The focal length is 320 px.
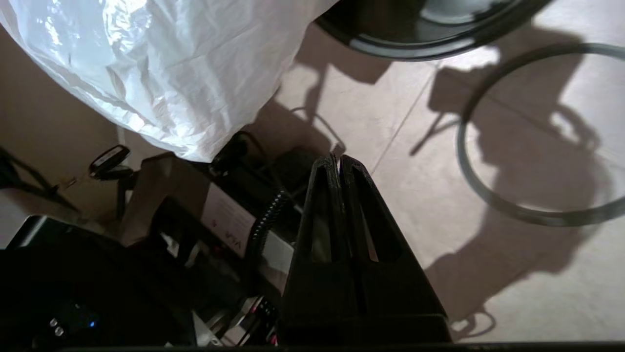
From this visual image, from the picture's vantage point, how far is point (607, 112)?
39.5cm

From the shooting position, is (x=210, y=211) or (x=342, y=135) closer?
(x=210, y=211)

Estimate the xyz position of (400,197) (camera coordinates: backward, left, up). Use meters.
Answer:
(-0.582, -0.164, -0.030)

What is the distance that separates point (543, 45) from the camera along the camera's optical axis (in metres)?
0.401

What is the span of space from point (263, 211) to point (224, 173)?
0.316ft

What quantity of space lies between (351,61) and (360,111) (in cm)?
8.6

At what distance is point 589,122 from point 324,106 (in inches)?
15.62

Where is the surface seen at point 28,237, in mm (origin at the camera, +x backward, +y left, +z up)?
(-322, 292, -57)

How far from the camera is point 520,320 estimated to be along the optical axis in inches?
21.67

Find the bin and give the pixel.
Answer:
(414,30)

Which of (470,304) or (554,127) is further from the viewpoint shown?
(470,304)

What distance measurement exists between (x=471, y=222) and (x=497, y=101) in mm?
204

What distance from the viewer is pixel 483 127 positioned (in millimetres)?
472

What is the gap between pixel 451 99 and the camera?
18.90 inches

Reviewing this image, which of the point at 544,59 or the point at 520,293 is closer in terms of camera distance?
the point at 544,59

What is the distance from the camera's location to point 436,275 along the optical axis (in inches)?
23.72

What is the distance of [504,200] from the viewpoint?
49.4 cm

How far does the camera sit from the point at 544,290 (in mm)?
513
